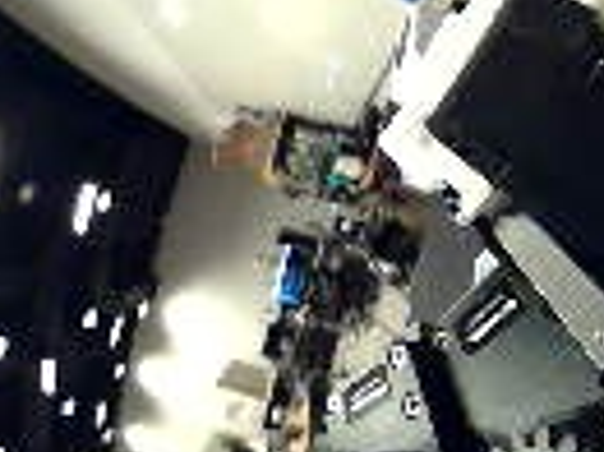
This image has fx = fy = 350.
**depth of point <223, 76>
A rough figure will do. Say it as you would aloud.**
two hundred two centimetres

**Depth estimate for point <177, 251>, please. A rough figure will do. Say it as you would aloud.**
six hundred forty-three centimetres

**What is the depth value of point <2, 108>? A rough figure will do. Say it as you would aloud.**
two hundred seventy-three centimetres

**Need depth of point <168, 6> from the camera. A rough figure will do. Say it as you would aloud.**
one hundred thirty centimetres

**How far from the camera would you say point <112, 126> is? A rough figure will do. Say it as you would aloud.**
four hundred forty-nine centimetres

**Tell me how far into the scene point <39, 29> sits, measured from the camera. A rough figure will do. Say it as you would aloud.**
two hundred forty-eight centimetres

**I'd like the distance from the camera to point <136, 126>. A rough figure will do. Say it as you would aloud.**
four hundred ninety-seven centimetres

